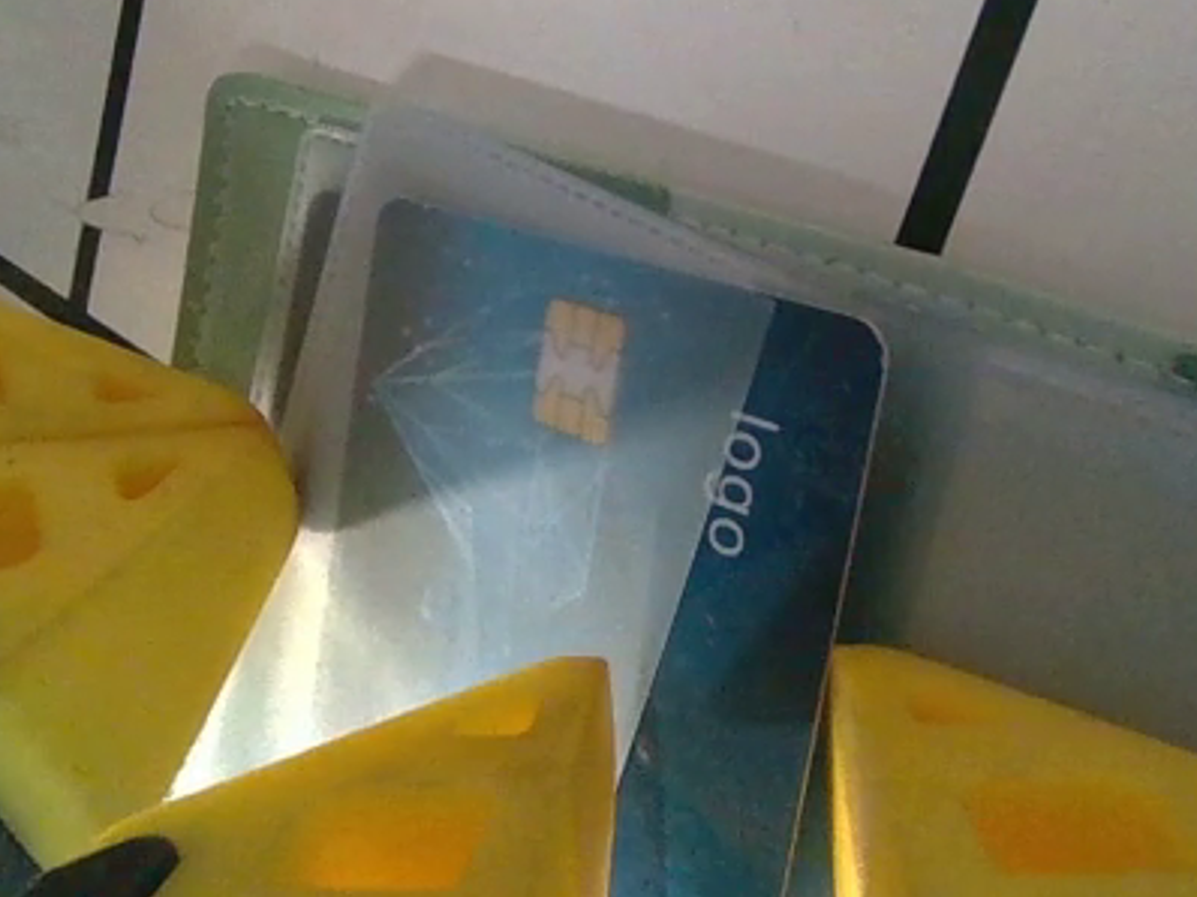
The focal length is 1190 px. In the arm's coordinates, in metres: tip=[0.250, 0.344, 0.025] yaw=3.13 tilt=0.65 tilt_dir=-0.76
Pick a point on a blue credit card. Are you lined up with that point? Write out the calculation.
Blue credit card: pixel (612, 453)
Spot straight below the gripper: (738, 698)
Offset right in the image ≈ -0.012 m
Offset up in the image ≈ 0.020 m
Image right, in the arm's axes = (cos(yaw), sin(yaw)) = (cos(3.13), sin(3.13)) = (-1.000, 0.012)
Image up, in the arm's axes = (-sin(yaw), cos(yaw)) = (-0.012, -1.000)
Move = offset right * image right + offset up * image up = -0.012 * (-1.000, 0.012) + 0.020 * (-0.012, -1.000) = (0.012, -0.020) m
Target = tip + move = (0.250, 0.344) + (0.012, -0.020) = (0.262, 0.324) m
Distance to move = sqrt(0.012^2 + (-0.020)^2) = 0.023 m
Lined up (within 0.02 m)? 0.023 >= 0.02, so no
